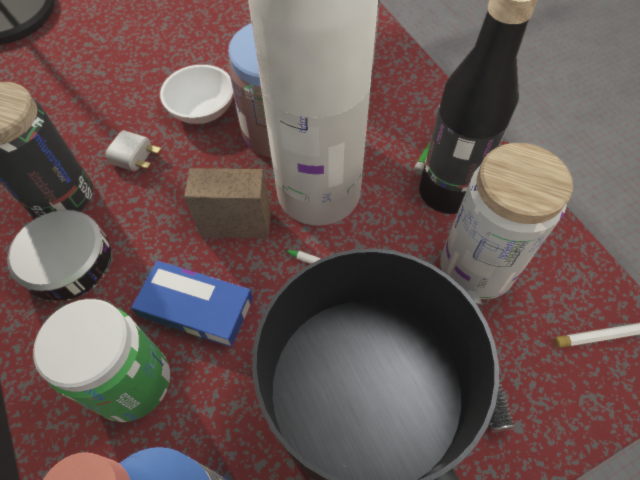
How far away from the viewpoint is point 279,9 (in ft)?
1.05

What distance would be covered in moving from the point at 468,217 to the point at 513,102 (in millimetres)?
99

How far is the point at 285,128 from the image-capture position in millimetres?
409

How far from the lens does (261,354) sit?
0.38 meters

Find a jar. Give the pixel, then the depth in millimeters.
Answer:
[101, 360], 343 millimeters

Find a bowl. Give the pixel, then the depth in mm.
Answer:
(197, 93), 612 mm

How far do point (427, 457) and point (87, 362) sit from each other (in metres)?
0.27

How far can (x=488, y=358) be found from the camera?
0.36 metres

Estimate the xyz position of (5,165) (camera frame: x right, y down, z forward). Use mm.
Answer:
(-270, -64, 443)

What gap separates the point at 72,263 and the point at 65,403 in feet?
0.40

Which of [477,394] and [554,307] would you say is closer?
[477,394]

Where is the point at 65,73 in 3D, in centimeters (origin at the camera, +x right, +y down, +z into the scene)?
(-31.5, -20.6, 63.8)

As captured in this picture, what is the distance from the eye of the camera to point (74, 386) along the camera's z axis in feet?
1.10

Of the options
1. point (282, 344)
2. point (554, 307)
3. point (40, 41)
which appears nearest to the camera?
point (282, 344)

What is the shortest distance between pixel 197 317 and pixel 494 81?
12.22 inches

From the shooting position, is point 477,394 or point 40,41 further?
point 40,41

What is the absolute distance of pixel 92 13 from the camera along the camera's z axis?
696 millimetres

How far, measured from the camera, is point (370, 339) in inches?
18.03

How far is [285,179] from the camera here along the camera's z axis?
0.47m
